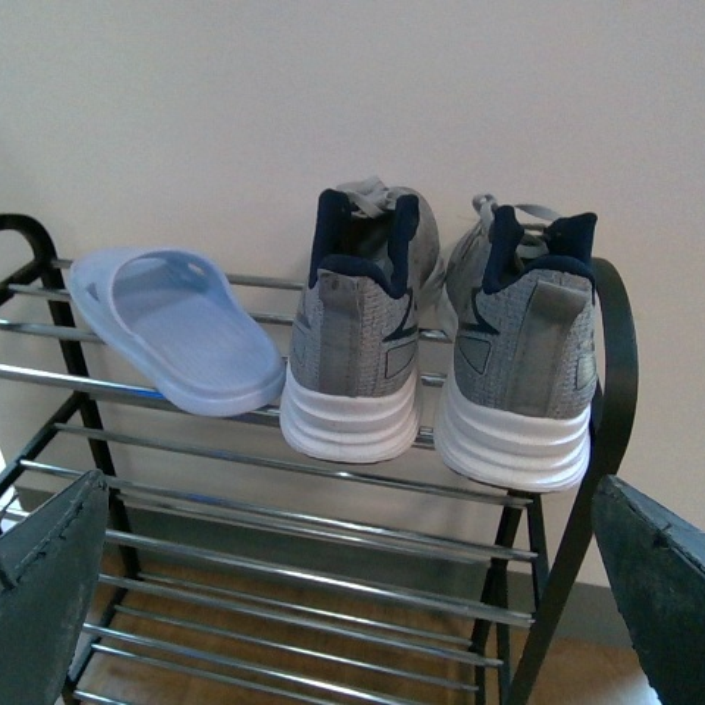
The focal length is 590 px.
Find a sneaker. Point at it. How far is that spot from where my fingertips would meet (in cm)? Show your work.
Where the fingertips would meet: at (348, 490), depth: about 10.0 cm
Sneaker: at (350, 407), depth: about 31.1 cm
Forward = object depth - fingertip depth = 31.1 - 10.0 = 21.1 cm
Right of the fingertips: about 1.7 cm
Down from the fingertips: about 0.3 cm
Straight-line distance = sqrt(forward^2 + right^2 + down^2) = sqrt(21.1^2 + 1.7^2 + 0.3^2) = 21.2 cm
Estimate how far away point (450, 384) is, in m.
0.318
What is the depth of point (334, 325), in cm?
29.2
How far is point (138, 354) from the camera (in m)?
0.379
